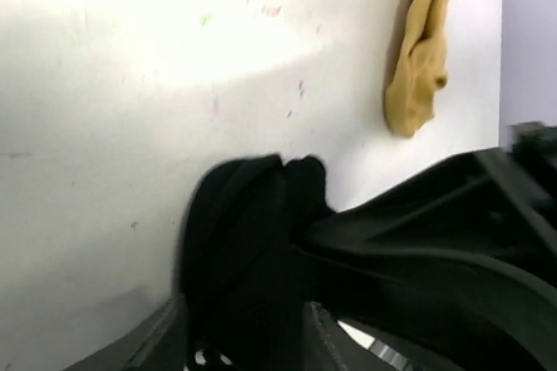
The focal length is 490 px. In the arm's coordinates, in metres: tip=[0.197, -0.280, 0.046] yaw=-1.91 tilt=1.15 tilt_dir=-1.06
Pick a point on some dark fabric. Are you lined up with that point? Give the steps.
Dark fabric: at (245, 280)
Spot straight below the gripper: (155, 295)
Error right in the picture ≈ 0.032 m
Error up in the picture ≈ 0.002 m
Picture right, in the arm's axes = (cos(yaw), sin(yaw)) = (cos(-1.91), sin(-1.91)) = (-0.333, -0.943)
Picture up, in the arm's axes = (-sin(yaw), cos(yaw)) = (0.943, -0.333)
Move = error right × picture right + error up × picture up = 0.032 × (-0.333, -0.943) + 0.002 × (0.943, -0.333) = (-0.009, -0.031) m
New position = tip + move = (0.197, -0.280) + (-0.009, -0.031) = (0.188, -0.311) m
Length of the move = √((-0.009)² + (-0.031)²) = 0.032 m
Lined up (within 0.02 m)? 0.032 ≥ 0.02, so no
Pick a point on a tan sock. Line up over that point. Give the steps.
Tan sock: at (420, 74)
Spot straight below the gripper: (155, 295)
Error right in the picture ≈ 0.206 m
Error up in the picture ≈ 0.112 m
Picture right, in the arm's axes = (cos(yaw), sin(yaw)) = (cos(-1.91), sin(-1.91)) = (-0.333, -0.943)
Picture up, in the arm's axes = (-sin(yaw), cos(yaw)) = (0.943, -0.333)
Move = error right × picture right + error up × picture up = 0.206 × (-0.333, -0.943) + 0.112 × (0.943, -0.333) = (0.037, -0.232) m
New position = tip + move = (0.197, -0.280) + (0.037, -0.232) = (0.234, -0.512) m
Length of the move = √(0.037² + (-0.232)²) = 0.235 m
Lined up before the move (within 0.02 m)? 0.235 ≥ 0.02, so no
